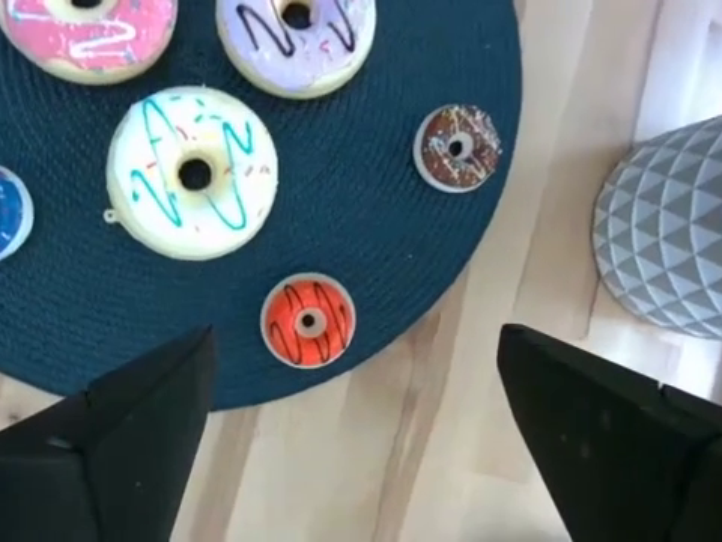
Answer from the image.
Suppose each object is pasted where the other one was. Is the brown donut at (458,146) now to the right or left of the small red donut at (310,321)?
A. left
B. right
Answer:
A.
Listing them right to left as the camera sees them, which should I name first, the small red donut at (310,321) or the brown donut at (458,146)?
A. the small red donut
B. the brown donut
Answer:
B.
